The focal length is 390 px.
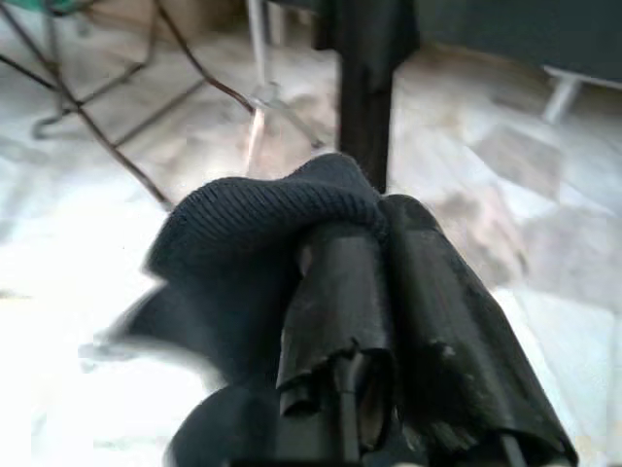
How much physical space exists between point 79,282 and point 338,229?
106.2 centimetres

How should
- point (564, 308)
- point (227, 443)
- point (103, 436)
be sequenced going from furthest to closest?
point (564, 308), point (103, 436), point (227, 443)

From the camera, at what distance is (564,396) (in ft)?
2.67

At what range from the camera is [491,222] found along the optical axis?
1125 millimetres

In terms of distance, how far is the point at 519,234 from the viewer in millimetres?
1096

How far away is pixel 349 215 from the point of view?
0.07 m

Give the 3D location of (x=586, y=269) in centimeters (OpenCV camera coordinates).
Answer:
(71.4, 10.6, 102.0)

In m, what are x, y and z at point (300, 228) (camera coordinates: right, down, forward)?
(-0.003, 0.000, 0.078)

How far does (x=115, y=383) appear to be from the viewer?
806 mm

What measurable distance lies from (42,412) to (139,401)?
0.616ft

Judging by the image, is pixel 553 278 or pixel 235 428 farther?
pixel 553 278

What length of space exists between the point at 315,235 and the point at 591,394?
1.01m

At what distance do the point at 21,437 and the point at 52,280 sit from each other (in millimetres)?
354

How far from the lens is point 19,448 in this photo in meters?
0.73

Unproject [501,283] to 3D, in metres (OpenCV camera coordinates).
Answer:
(0.471, 0.138, 0.982)

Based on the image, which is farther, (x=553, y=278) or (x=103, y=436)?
(x=553, y=278)

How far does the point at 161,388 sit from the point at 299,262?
854 mm

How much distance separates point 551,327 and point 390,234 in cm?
101.7

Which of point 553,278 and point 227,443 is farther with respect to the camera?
point 553,278

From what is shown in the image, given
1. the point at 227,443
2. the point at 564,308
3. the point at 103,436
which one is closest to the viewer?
the point at 227,443

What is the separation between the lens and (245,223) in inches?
3.01

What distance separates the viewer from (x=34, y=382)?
2.638 ft

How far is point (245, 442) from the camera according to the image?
7.1cm
